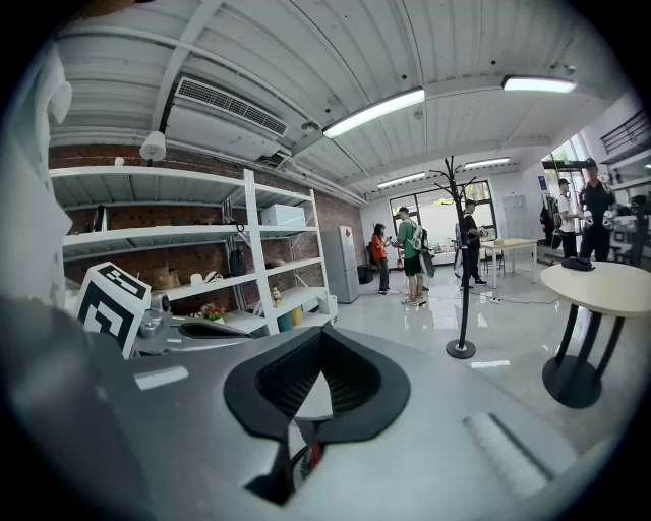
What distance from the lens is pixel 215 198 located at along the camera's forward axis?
1.292m

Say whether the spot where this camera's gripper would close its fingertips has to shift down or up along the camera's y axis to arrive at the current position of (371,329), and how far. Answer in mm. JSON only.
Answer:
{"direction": "down", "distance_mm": 794}

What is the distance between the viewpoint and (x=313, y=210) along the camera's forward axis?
191.0cm

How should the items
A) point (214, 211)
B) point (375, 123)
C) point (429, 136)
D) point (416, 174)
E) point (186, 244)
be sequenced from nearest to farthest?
point (186, 244) < point (214, 211) < point (375, 123) < point (429, 136) < point (416, 174)

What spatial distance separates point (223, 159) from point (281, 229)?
121.2 cm

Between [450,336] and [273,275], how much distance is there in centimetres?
219.2

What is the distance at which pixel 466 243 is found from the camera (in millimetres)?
938

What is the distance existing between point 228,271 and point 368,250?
169.21 inches

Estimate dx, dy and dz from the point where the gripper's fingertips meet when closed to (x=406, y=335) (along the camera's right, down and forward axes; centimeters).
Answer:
(85.4, 75.7, 135.7)

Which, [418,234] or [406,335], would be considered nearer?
[406,335]

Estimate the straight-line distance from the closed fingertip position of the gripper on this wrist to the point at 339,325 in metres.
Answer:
2.088

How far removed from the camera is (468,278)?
942 mm

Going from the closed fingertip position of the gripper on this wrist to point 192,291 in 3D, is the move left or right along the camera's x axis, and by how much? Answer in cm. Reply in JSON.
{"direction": "left", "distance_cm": 82.0}

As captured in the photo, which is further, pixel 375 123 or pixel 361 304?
pixel 361 304

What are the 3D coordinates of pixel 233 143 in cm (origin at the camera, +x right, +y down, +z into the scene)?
(-103.4, -127.6, 130.7)

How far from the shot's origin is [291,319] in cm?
170.9

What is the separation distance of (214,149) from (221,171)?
27.6 centimetres

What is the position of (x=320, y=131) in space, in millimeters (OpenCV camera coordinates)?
(-88, -1685, 1689)

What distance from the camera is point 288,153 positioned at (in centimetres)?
190.4

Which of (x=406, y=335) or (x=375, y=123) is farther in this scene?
(x=375, y=123)

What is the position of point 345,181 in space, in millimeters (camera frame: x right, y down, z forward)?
(432, -1913, 3518)

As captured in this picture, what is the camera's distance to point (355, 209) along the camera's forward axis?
15.830 feet

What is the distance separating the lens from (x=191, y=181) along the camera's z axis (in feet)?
2.810

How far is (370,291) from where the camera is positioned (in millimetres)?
3212

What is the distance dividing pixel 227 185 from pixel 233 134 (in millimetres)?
665

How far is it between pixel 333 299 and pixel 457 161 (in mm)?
3901

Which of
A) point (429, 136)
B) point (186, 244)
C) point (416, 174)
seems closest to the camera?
point (186, 244)
